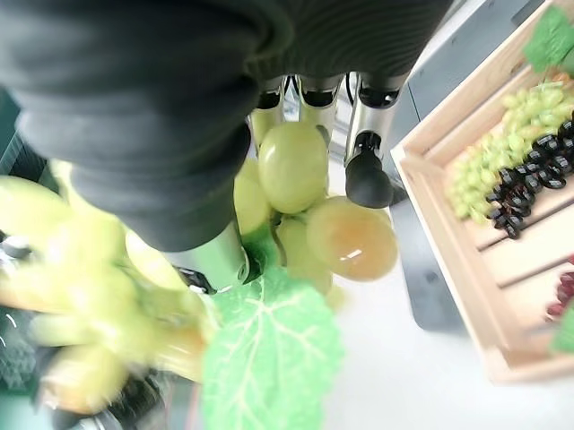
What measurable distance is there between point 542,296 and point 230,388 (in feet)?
1.67

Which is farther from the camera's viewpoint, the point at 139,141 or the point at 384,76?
the point at 384,76

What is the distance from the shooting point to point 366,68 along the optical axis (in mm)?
85

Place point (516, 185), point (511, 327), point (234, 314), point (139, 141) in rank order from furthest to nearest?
point (516, 185) → point (511, 327) → point (234, 314) → point (139, 141)

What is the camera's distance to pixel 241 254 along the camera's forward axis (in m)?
0.10

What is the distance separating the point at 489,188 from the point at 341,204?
0.51m

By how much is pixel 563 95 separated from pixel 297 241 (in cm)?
56.8

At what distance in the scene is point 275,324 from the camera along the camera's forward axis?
12.0cm

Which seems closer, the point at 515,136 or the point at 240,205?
the point at 240,205

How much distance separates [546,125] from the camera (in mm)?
444

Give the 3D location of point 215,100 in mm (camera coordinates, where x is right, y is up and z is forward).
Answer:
(-11, 24, 53)

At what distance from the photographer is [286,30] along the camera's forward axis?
0.198 ft

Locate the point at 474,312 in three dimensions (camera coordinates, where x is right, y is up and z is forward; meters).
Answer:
(0.268, -0.110, 0.377)

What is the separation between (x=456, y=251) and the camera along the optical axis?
1.517 ft

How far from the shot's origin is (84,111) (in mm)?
45

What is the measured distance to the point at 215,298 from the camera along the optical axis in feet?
0.44

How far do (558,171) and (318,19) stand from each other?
0.55 meters

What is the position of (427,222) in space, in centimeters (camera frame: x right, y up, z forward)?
(25.5, 1.2, 46.7)

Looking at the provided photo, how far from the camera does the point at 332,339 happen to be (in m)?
0.11

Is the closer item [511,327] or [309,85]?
[309,85]

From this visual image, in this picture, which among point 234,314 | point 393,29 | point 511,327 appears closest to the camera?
point 393,29

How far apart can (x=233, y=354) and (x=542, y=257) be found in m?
0.53

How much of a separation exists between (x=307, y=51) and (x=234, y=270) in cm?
6.9
